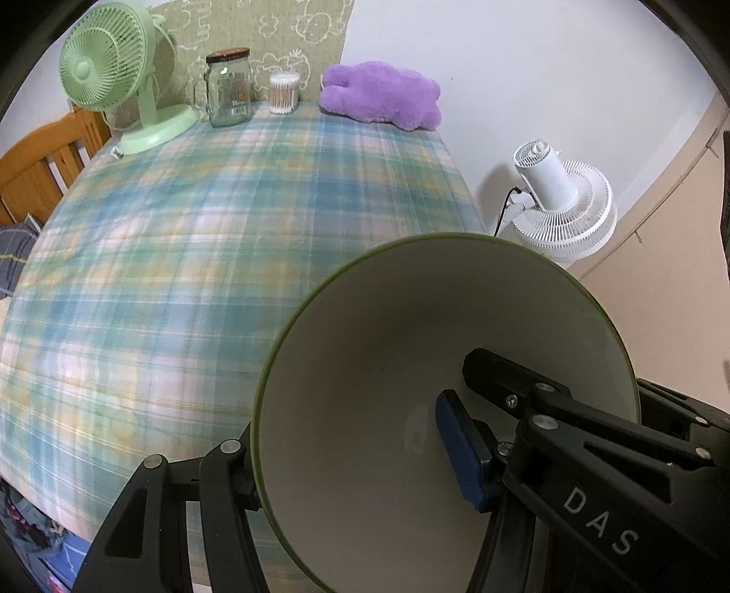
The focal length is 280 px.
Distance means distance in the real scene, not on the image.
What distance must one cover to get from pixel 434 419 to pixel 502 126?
2.270 ft

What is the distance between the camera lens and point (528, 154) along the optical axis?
17.17 inches

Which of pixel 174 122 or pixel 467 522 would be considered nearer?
pixel 467 522

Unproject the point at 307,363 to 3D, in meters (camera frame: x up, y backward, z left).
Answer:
(-0.014, -0.084, 0.019)

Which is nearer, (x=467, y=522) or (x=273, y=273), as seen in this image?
(x=467, y=522)

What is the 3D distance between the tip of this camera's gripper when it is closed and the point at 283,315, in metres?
0.126

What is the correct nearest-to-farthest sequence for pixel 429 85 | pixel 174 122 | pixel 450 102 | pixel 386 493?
pixel 386 493 → pixel 174 122 → pixel 429 85 → pixel 450 102

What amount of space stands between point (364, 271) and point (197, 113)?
1.838 ft

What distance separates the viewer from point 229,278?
23.2 cm

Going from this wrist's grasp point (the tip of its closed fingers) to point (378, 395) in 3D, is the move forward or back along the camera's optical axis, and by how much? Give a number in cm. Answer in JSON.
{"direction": "back", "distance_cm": 2.0}

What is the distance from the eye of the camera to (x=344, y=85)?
37.1cm

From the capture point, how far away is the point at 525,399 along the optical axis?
0.260 feet

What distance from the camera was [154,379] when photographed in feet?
0.583

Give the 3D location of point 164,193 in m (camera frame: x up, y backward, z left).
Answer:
(0.160, -0.261, 0.261)

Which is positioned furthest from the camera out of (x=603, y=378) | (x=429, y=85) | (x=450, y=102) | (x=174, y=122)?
(x=450, y=102)

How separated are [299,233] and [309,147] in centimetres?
17.8

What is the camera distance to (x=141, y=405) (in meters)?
0.165

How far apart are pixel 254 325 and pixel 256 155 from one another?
0.258 meters

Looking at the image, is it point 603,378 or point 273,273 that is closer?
point 603,378

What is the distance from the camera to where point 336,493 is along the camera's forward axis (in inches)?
3.35

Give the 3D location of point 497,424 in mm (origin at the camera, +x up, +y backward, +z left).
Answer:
(-47, -109, -57)

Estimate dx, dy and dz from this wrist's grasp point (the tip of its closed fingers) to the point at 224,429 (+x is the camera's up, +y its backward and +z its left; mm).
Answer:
(-48, -48, 107)

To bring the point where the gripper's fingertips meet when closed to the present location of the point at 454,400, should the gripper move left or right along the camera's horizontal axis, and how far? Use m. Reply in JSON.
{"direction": "right", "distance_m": 0.036}

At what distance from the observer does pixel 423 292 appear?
104 millimetres

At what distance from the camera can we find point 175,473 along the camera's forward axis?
0.202 feet

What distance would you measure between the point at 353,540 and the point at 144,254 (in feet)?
1.016
